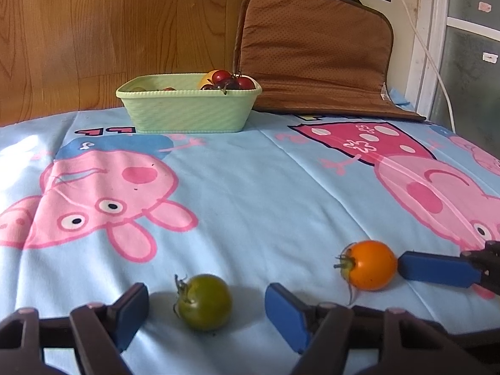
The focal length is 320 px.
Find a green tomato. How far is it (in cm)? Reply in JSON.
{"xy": [204, 299], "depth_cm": 14.0}
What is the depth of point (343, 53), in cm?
54.7
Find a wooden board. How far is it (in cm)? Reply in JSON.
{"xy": [14, 23], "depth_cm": 37.9}
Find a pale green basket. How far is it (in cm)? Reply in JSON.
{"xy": [186, 109], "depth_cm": 33.7}
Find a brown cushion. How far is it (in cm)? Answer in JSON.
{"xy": [317, 52], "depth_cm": 53.7}
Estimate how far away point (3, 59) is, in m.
0.41
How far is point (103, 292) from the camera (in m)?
0.16
